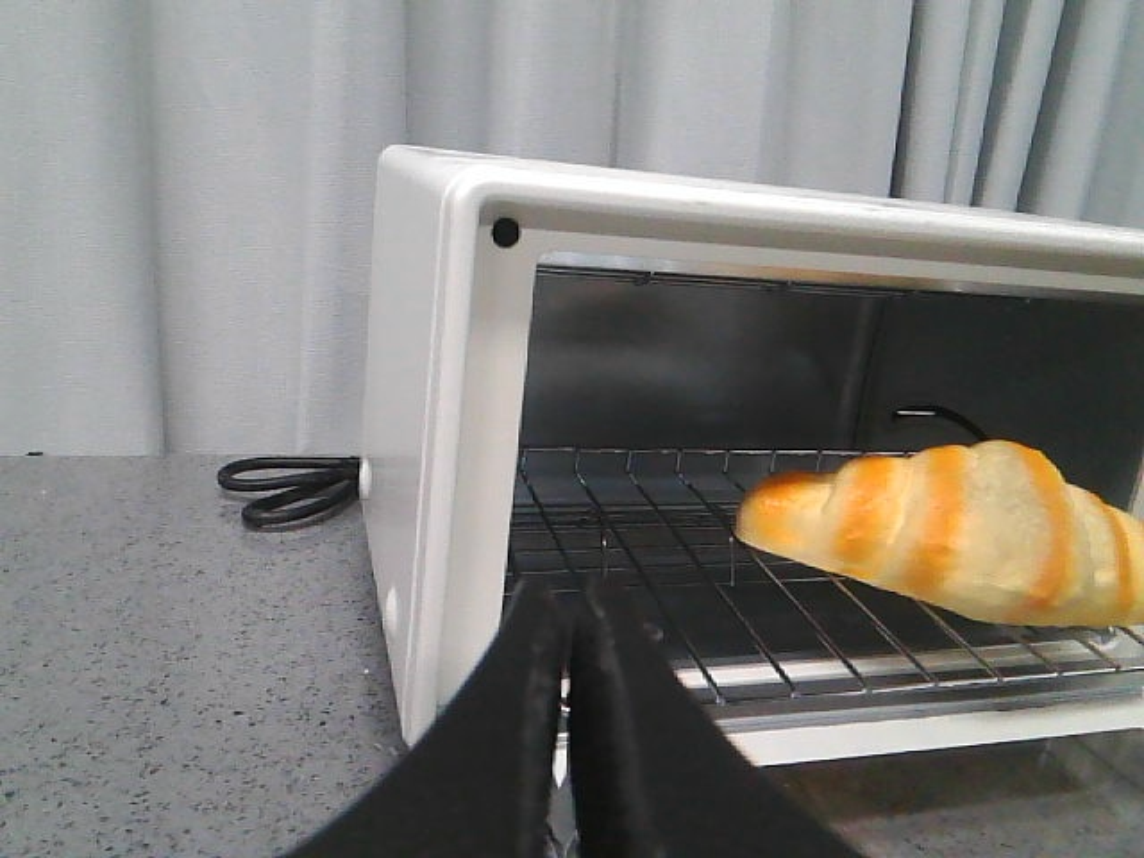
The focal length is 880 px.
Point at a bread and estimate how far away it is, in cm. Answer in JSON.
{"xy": [978, 531], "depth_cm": 28.6}
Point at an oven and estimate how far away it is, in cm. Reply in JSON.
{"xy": [610, 347], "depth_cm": 50.8}
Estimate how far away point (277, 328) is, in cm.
60.0
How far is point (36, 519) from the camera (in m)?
0.505
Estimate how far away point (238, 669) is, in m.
0.382
